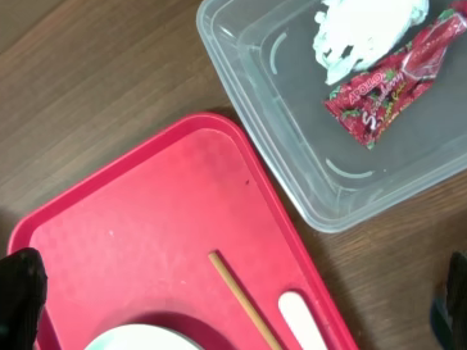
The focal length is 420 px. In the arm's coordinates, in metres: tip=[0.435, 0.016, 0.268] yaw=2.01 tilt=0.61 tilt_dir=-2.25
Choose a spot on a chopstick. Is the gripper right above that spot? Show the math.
Chopstick: at (214, 258)
Spot straight below the gripper: (337, 194)
Gap right in the picture ≈ -0.111 m
Gap up in the picture ≈ -0.062 m
Picture right, in the arm's axes = (cos(yaw), sin(yaw)) = (cos(2.01), sin(2.01)) = (-0.425, 0.905)
Picture up, in the arm's axes = (-sin(yaw), cos(yaw)) = (-0.905, -0.425)
Move = gap right * picture right + gap up * picture up = -0.111 * (-0.425, 0.905) + (-0.062) * (-0.905, -0.425) = (0.103, -0.074) m
Goal = tip + move = (0.435, 0.016) + (0.103, -0.074) = (0.538, -0.058) m
Distance to move = sqrt(0.103^2 + (-0.074)^2) = 0.127 m
Lined up (within 0.02 m)? 0.127 >= 0.02, so no
